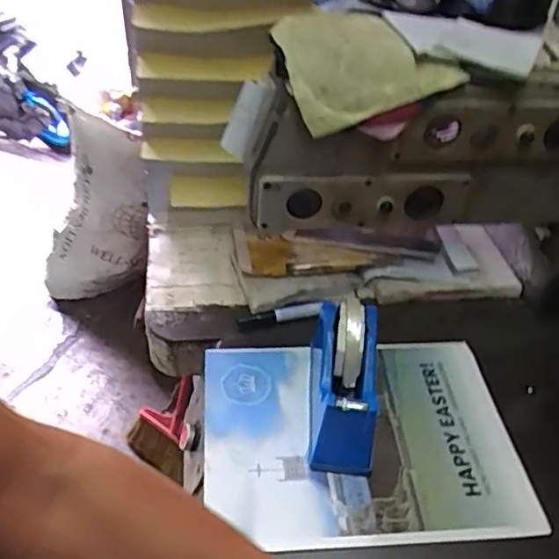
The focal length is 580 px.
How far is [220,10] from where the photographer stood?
0.657 meters

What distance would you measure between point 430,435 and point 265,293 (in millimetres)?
257

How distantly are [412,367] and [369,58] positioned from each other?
0.335 meters

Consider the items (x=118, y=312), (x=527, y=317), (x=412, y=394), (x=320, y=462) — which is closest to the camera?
(x=320, y=462)

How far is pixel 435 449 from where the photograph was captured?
1.895ft

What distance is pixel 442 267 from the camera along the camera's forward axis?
75.3 cm

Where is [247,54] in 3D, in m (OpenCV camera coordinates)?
(-0.036, -0.250, 0.650)

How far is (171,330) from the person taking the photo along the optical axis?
692 millimetres

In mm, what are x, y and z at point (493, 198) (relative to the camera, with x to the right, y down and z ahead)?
(254, -96, 693)

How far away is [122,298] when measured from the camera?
2.002 metres

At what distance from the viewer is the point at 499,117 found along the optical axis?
0.596m

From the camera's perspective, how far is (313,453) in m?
0.566

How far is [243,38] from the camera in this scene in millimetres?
639

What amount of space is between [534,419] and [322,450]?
0.779 ft

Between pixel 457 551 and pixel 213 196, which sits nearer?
pixel 457 551

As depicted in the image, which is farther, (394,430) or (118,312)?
(118,312)

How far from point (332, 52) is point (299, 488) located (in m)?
0.430

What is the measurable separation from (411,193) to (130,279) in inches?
58.55

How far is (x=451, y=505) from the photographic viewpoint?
1.741ft

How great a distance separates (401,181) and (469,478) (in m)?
0.309

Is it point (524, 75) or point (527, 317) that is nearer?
point (524, 75)

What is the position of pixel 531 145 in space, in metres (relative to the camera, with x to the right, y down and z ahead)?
(0.269, -0.143, 0.624)

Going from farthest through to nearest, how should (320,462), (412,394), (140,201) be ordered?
(140,201) > (412,394) > (320,462)
